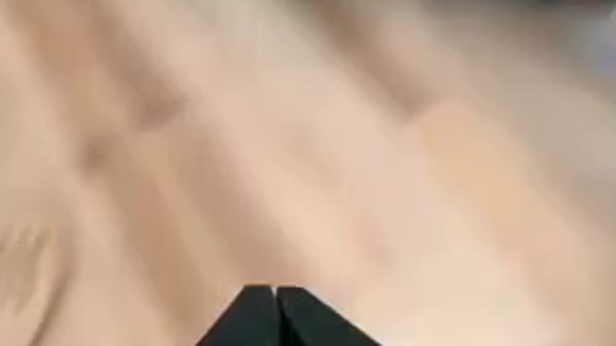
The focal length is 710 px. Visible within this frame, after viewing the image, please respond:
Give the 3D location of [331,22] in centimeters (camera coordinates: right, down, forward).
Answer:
(1.4, -9.9, 47.7)

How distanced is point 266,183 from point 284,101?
5.9 centimetres

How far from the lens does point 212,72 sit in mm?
462

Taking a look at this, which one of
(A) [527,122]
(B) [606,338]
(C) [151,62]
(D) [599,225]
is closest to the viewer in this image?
(B) [606,338]

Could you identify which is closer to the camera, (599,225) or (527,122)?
(599,225)

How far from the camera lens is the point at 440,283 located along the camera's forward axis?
38.7cm

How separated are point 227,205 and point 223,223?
0.01m

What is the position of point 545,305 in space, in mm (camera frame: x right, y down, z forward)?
(119, 68, 379)

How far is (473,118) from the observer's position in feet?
1.43

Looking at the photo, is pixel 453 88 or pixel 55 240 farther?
pixel 453 88

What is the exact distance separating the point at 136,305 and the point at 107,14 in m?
0.22

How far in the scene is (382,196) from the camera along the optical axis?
0.41 meters

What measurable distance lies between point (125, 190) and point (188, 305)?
0.281 ft

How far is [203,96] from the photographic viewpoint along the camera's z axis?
0.45 m

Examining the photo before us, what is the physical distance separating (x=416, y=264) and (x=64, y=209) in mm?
210

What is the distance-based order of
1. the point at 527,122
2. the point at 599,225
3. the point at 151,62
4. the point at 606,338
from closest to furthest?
the point at 606,338, the point at 599,225, the point at 527,122, the point at 151,62

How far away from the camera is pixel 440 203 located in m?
0.41

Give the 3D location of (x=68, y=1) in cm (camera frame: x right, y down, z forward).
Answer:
(-17.5, -12.6, 50.2)

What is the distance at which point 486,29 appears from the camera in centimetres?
46.7

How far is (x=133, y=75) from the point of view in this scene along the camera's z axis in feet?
1.52

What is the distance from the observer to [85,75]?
1.532 feet

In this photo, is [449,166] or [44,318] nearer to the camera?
[44,318]

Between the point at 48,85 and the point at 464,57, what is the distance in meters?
0.27
